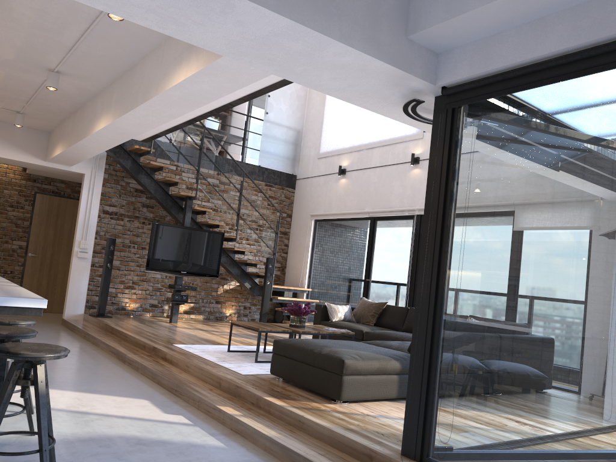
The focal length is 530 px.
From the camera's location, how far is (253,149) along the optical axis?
10.2m

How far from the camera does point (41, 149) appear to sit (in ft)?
26.0

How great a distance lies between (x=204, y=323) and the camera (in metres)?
8.75

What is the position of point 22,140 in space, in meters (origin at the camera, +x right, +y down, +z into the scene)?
(-4.17, -1.44, 7.80)

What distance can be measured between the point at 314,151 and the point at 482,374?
26.3ft

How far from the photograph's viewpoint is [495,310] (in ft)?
8.71

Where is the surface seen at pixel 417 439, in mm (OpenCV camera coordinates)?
(595, 1086, 2892)

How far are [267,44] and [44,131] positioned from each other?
21.4 ft

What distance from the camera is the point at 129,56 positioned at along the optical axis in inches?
184

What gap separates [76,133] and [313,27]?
16.1 feet

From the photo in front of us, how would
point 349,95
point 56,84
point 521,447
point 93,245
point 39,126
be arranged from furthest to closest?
1. point 93,245
2. point 39,126
3. point 56,84
4. point 349,95
5. point 521,447

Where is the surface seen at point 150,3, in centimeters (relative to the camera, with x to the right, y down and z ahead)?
(-70, -105, 238)

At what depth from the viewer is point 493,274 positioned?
8.83 feet

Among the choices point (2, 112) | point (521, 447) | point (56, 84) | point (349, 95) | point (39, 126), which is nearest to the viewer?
point (521, 447)

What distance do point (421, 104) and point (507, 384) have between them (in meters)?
1.70

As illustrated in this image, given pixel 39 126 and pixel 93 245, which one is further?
pixel 93 245

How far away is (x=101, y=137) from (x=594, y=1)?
5.07 meters

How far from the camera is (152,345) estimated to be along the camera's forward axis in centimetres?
587

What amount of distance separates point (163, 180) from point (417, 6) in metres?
6.19

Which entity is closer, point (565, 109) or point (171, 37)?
point (565, 109)

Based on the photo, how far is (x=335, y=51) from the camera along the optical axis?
8.72ft

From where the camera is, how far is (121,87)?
16.7 feet
